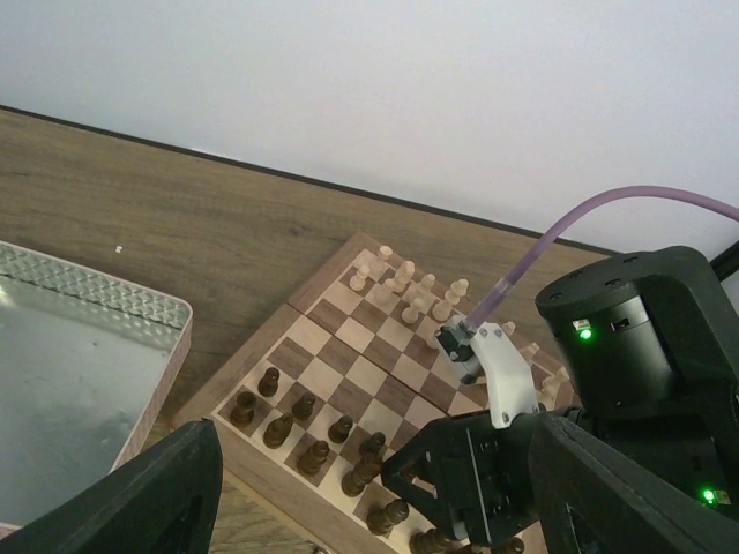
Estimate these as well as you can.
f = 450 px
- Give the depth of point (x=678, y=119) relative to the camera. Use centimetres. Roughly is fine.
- 59 centimetres
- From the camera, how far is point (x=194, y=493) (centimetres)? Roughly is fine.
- 8 centimetres
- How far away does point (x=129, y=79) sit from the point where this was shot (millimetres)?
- 494 millimetres
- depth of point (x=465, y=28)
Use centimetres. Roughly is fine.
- 48 centimetres
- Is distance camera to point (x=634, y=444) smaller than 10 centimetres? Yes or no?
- no
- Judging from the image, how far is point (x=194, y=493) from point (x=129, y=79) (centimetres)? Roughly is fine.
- 54 centimetres
